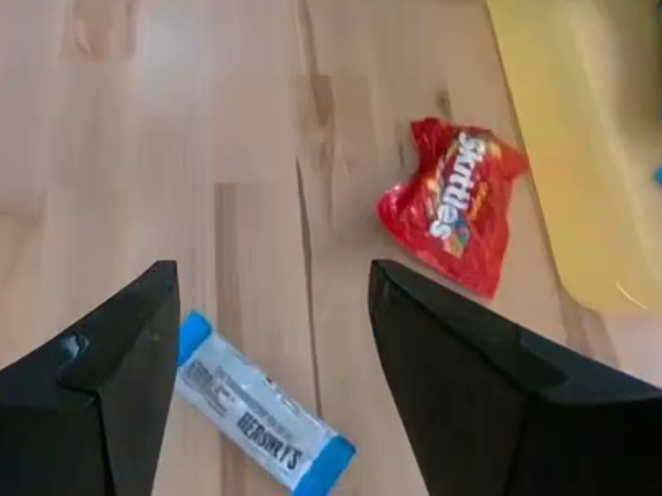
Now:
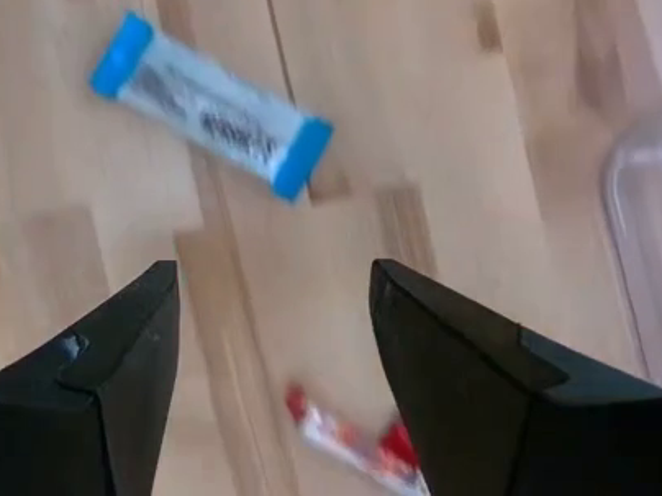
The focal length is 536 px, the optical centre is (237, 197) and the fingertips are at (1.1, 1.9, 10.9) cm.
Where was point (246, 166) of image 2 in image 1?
[271, 471]
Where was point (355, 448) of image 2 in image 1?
out of view
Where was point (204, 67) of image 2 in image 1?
[249, 374]
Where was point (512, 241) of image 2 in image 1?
out of view
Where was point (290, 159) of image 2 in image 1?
[312, 472]
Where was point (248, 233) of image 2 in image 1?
out of view
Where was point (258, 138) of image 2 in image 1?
[286, 447]
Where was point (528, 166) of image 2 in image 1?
out of view
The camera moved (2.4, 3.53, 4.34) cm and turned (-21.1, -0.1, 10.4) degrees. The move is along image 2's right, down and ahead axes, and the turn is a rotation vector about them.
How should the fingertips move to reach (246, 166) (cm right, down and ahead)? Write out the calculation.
Same point in image 1: (271, 471)
Lens distortion: small
Without the rotation = (271, 471) rotated by (21.1, 0.1, -10.4) degrees = (295, 245)
Parallax in y = 245 - 166 = 79 px
Pixels from centre = 245 - 197 = 48 px
Depth = (focal length · move down - pixels from centre · move ahead) / parallax = (536 · 3.53 - 48 · 4.34) / 79 = (1892.08 - 208.32) / 79 = 1683.76 / 79 = 21.3 cm
Right of the camera = (x - centre x) · depth / focal length = (246 - 237) · 21.3 / 536 = 0.4 cm
Down from the camera = (y - centre y) · depth / focal length = (166 - 197) · 21.3 / 536 = -1.2 cm
From the fingertips = (right, down, depth) - fingertips = (0.4, -1.2, 21.3) - (1.1, 1.9, 10.9) = (-0.7, -3.1, 10.4) cm
Between the fingers? no
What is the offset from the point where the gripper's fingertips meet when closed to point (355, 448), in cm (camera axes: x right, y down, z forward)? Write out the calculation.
Same point in image 1: out of view, so can't triangulate
Depth ≈ 21.1 cm
Right of the camera = (x - centre x) · depth / focal length = (355 - 237) · 21.1 / 536 = 4.6 cm
Down from the camera = (y - centre y) · depth / focal length = (448 - 197) · 21.1 / 536 = 9.9 cm
From the fingertips = (right, down, depth) - fingertips = (4.6, 9.9, 21.1) - (1.1, 1.9, 10.9) = (3.5, 8.0, 10.2) cm
Between the fingers? no
